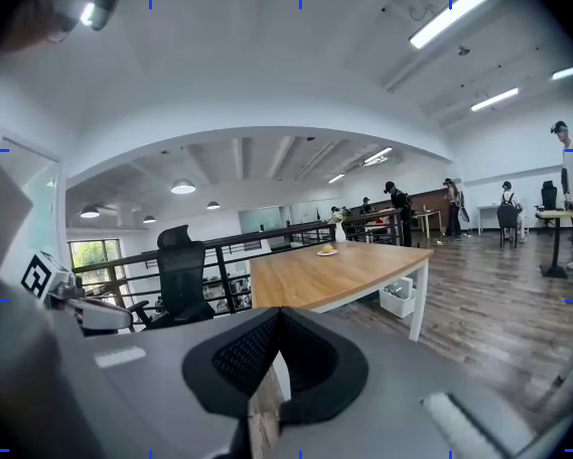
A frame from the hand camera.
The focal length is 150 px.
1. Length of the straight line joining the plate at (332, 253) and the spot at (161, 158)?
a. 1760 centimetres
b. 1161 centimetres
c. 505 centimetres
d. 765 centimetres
c.
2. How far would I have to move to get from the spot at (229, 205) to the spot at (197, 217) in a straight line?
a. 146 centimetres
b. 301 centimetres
a.
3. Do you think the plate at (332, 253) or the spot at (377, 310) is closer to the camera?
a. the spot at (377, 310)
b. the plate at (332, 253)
b.
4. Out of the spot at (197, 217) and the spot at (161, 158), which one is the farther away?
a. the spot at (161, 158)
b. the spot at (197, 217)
b.
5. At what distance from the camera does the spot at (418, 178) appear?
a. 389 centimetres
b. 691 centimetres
a.
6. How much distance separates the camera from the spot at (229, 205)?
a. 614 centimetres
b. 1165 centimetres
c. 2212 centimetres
a.
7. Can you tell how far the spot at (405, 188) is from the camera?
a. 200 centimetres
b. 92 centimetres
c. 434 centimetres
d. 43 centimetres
c.
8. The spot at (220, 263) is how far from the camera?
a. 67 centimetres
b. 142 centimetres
b.
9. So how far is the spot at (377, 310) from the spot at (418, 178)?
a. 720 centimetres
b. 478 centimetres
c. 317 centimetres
b.
